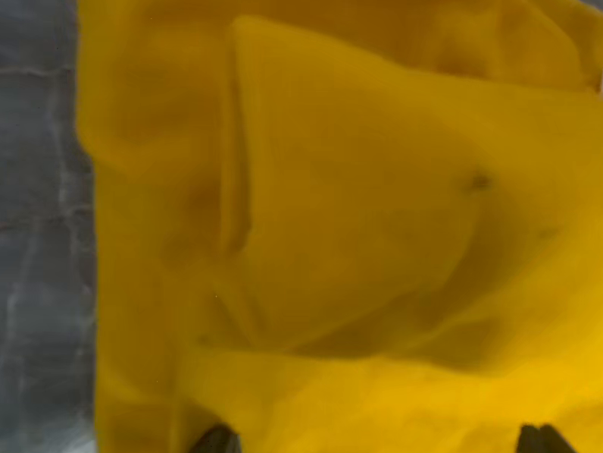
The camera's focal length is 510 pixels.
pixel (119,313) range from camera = 10.0 centimetres.
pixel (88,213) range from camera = 9.6 centimetres.
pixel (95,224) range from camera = 9.7 centimetres.
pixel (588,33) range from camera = 11.7 centimetres.
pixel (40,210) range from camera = 9.3 centimetres.
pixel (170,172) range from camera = 9.2 centimetres.
